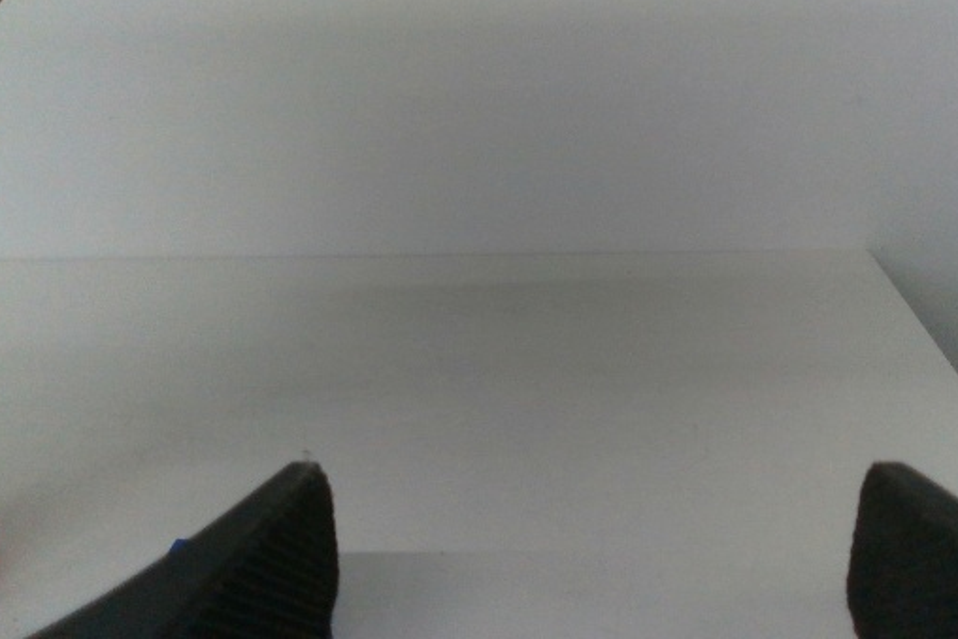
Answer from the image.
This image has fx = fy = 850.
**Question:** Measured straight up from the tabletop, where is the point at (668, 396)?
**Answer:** 0 centimetres

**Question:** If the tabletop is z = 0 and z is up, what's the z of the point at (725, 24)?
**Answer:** 17 centimetres

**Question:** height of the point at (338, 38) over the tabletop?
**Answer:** 16 centimetres

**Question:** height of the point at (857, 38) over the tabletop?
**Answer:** 16 centimetres

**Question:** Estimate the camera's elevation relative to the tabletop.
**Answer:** 27 centimetres

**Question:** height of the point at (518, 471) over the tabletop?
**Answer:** 0 centimetres

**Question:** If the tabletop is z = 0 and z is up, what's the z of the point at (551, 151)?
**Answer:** 8 centimetres

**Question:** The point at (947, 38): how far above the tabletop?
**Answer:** 16 centimetres

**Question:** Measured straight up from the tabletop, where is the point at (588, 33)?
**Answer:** 17 centimetres

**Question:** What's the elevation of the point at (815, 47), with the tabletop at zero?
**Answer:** 16 centimetres

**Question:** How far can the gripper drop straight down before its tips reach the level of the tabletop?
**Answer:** 19 centimetres

